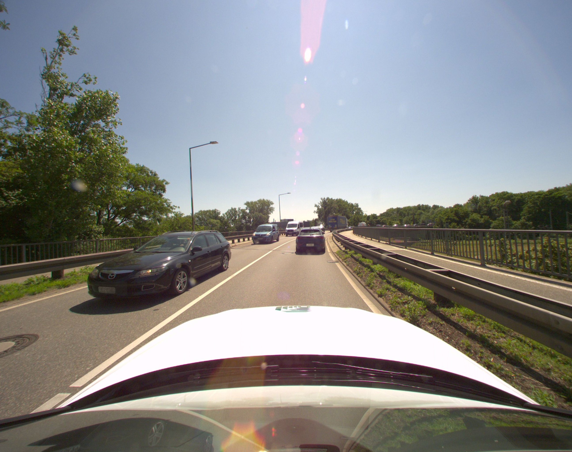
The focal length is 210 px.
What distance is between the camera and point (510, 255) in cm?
612

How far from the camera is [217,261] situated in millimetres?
6925

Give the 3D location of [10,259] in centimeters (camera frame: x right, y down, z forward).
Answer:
(-964, 118, 739)

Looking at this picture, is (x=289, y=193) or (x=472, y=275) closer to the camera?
(x=472, y=275)

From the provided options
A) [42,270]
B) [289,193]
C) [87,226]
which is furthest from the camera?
[289,193]

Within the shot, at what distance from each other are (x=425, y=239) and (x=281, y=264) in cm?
600

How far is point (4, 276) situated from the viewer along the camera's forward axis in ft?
15.5

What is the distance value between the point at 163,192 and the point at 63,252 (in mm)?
10330

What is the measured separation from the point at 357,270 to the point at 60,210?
1169cm

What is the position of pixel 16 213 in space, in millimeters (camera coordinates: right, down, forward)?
(-14411, -570, 11261)

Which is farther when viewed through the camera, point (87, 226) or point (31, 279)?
point (87, 226)

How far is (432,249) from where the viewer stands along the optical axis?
837 cm

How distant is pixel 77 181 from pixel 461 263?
1445cm

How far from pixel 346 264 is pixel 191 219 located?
1553cm

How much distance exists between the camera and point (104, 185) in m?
9.82

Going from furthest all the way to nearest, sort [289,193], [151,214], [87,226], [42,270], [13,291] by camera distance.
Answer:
[289,193] > [151,214] > [87,226] > [42,270] > [13,291]

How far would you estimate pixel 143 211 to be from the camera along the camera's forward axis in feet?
55.8

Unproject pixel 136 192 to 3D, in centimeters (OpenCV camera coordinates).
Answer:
(-1297, -273, 1813)

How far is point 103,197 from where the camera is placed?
10231 mm

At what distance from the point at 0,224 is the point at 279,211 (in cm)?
3767

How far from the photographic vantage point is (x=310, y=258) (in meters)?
9.98

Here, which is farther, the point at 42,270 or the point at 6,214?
the point at 6,214

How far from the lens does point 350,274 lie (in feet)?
22.1
